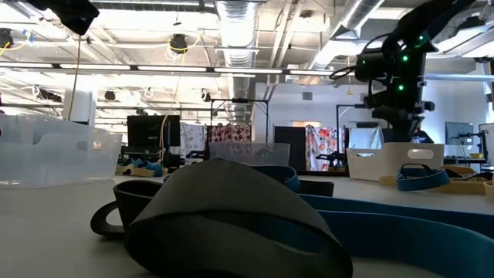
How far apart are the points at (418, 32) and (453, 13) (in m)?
0.071
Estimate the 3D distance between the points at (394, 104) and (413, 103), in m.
0.035
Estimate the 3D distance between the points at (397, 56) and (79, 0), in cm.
58.4
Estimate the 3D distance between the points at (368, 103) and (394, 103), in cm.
5.1
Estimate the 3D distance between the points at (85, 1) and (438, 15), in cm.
61.4
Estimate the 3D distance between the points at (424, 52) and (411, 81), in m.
0.060
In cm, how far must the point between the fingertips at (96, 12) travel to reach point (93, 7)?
0.8
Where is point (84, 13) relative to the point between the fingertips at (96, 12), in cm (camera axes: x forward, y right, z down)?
-0.3, -1.7, 0.3
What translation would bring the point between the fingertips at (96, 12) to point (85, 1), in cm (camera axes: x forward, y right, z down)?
-0.8, -1.3, -1.2
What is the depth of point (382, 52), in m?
0.554
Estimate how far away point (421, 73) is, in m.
0.510
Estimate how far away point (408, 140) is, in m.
0.561
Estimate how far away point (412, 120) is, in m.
0.513
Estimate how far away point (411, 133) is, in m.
0.557
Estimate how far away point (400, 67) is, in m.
0.520
